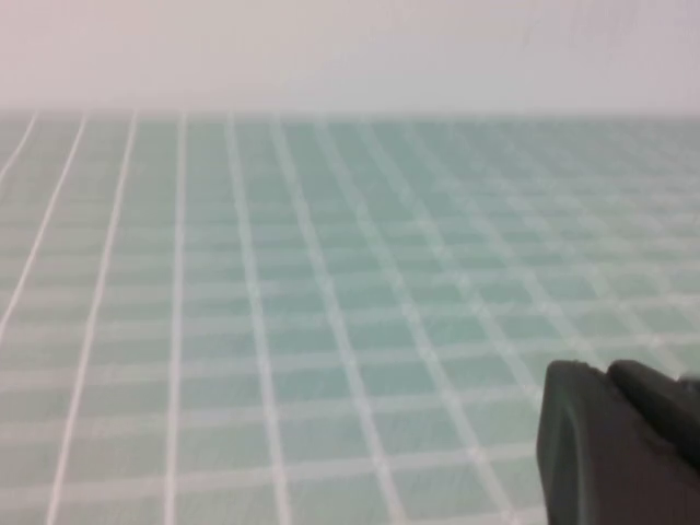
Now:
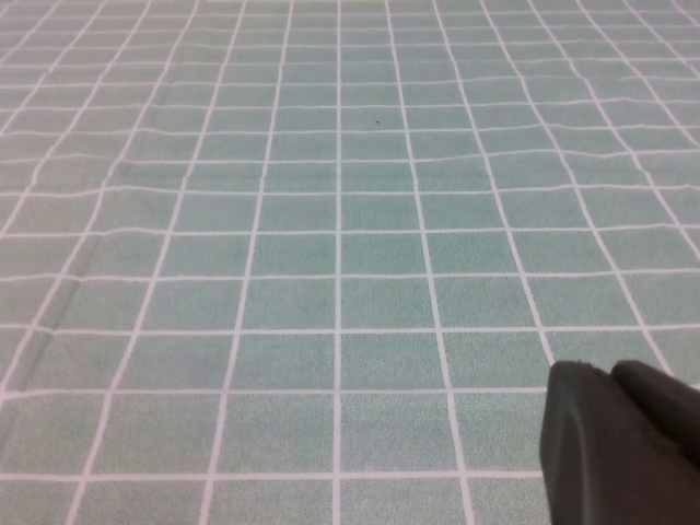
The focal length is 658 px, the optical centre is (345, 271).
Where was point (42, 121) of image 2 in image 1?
out of view
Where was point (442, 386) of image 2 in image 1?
out of view
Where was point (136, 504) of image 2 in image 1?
out of view
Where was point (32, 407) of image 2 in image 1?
out of view
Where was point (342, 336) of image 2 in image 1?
[180, 492]
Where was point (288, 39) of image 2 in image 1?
[136, 159]
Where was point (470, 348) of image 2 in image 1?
[315, 494]
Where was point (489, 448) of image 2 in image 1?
out of view
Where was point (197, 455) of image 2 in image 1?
out of view
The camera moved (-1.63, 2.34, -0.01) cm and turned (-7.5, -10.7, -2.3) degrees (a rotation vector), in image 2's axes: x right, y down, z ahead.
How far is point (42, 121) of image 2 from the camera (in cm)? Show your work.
Same point in image 1: out of view, so can't triangulate
Depth by eye ≈ 45.2 cm
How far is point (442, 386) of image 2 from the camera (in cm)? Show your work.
Same point in image 1: out of view, so can't triangulate
Depth by eye ≈ 26.1 cm
